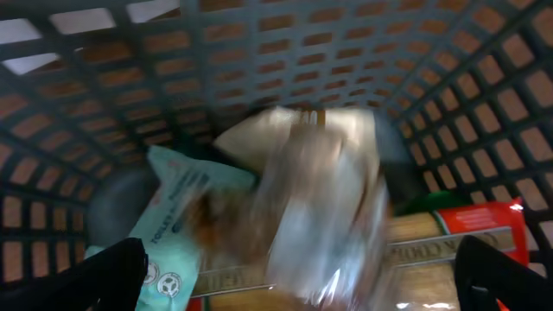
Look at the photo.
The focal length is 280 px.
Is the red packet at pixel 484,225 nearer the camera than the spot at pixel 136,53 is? no
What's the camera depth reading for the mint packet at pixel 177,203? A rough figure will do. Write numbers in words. twenty-one centimetres
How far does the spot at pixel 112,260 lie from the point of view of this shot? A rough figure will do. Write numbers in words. eight centimetres
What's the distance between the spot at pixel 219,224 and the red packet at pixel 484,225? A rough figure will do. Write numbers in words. twenty centimetres
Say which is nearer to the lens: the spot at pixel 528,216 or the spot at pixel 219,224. the spot at pixel 219,224
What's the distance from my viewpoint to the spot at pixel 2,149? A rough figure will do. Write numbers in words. eighteen centimetres
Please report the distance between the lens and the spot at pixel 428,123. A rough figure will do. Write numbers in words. thirty-one centimetres
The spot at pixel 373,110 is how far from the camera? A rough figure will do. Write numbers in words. thirty-five centimetres
